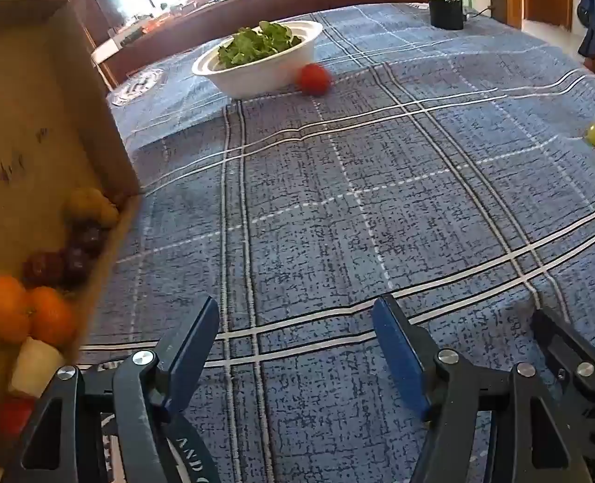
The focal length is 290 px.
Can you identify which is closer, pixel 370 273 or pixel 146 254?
pixel 370 273

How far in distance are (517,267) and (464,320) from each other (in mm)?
45

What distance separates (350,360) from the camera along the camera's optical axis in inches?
4.76

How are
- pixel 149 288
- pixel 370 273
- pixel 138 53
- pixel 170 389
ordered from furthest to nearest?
pixel 138 53, pixel 149 288, pixel 370 273, pixel 170 389

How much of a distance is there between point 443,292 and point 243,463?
12.7 cm

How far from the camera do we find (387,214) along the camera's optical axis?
0.520 feet

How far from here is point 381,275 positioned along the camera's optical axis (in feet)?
0.459

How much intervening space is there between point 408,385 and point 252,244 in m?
0.120

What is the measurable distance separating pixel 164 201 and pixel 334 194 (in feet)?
0.444

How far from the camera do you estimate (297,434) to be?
107mm

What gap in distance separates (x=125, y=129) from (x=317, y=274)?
1.134 ft

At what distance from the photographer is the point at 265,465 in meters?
0.101

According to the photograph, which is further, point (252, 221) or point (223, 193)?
point (223, 193)

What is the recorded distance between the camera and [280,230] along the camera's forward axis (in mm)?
170

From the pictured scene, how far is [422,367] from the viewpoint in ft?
0.235

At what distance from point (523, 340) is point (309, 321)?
0.360 ft

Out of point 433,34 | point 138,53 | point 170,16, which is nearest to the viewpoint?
point 433,34

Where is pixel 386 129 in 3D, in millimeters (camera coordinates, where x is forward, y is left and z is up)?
(200, -69, 85)

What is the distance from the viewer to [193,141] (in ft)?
0.806

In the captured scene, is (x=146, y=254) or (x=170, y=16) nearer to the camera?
(x=146, y=254)

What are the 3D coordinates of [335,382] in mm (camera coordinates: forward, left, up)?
(117, -17, -64)

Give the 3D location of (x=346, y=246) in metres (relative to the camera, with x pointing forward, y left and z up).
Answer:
(0.154, -0.026, -0.003)

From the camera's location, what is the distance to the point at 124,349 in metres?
0.148
